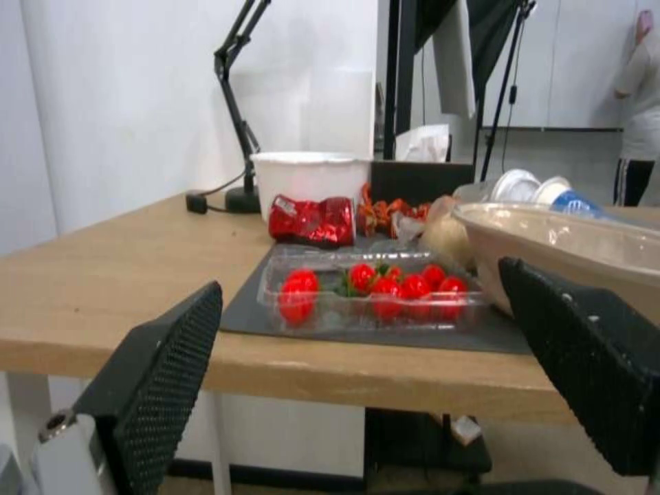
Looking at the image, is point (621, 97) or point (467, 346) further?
point (621, 97)

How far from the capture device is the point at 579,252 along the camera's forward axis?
0.318m

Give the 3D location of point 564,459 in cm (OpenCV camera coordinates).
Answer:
(83.0, 55.2, 119.5)

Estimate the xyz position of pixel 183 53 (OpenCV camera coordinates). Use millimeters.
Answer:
(-376, -379, 826)

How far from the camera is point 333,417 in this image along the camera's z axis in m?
1.009

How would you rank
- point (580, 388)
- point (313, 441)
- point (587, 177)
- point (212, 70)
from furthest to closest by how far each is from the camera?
point (587, 177) > point (313, 441) > point (212, 70) > point (580, 388)

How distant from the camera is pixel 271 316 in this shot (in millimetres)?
258

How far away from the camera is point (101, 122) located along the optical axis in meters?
0.879

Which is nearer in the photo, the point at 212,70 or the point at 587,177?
the point at 212,70

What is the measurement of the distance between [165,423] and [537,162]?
10.753 feet

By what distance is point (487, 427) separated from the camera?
1.314 m

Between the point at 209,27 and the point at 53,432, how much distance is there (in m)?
0.903

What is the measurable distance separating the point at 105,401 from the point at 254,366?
177 millimetres

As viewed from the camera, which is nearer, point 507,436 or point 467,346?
point 467,346

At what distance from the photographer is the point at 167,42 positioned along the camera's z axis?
2.700ft

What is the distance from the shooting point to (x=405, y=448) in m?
1.113

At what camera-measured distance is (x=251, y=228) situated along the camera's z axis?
0.572m

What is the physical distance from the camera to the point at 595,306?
0.084 meters

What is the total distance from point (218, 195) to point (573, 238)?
28.71 inches

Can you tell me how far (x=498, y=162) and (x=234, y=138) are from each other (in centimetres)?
255.4

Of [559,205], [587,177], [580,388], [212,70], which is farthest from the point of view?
[587,177]

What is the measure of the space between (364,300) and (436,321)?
67 mm

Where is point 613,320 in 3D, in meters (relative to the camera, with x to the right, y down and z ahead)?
(0.067, 0.012, 0.080)
